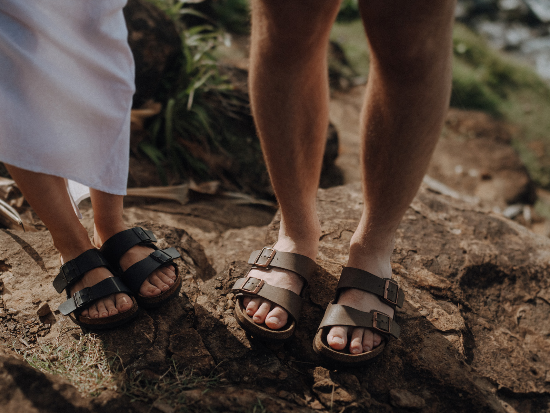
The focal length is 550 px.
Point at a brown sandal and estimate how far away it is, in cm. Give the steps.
Pixel: (359, 315)
Endpoints: (330, 359), (384, 278)
Apparent span = √((384 - 330)² + (359 - 278)²) = 97 px
Physical span ≈ 13.7 cm
Distance from the camera = focal length · physical span / apparent span = 550 · 13.7 / 97 = 77.7 cm
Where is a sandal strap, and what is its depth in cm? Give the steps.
Pixel: (359, 319)
Endpoints: (325, 313), (400, 326)
Apparent span = √((400 - 325)² + (326 - 313)²) = 76 px
Physical span ≈ 10.7 cm
Distance from the camera = focal length · physical span / apparent span = 550 · 10.7 / 76 = 77.4 cm
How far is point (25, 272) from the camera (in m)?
0.913
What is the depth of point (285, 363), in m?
0.793
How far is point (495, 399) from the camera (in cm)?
76.3
